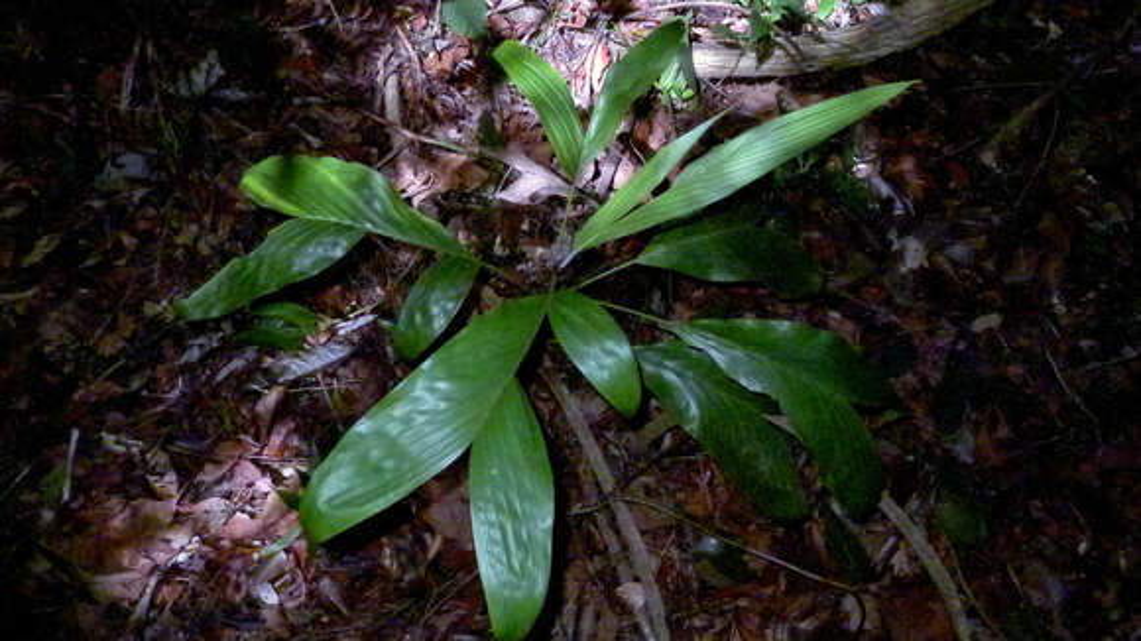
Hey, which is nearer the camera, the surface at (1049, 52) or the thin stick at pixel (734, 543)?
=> The thin stick at pixel (734, 543), by the look of it.
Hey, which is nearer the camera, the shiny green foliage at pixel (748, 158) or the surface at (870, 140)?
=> The shiny green foliage at pixel (748, 158), by the look of it.
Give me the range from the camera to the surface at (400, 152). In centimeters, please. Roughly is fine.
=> Roughly 71cm.
